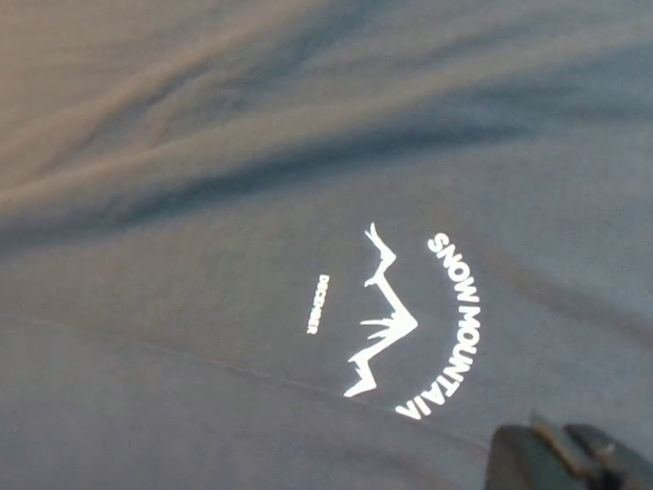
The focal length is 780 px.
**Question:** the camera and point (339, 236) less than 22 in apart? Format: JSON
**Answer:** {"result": true}

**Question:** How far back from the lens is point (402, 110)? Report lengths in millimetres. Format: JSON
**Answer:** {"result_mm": 390}

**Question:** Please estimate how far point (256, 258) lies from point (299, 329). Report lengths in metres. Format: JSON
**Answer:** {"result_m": 0.040}

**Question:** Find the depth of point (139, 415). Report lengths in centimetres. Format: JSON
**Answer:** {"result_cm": 33.8}

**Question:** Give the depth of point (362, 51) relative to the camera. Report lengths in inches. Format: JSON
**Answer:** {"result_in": 15.9}

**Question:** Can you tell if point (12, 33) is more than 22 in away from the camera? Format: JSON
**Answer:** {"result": false}

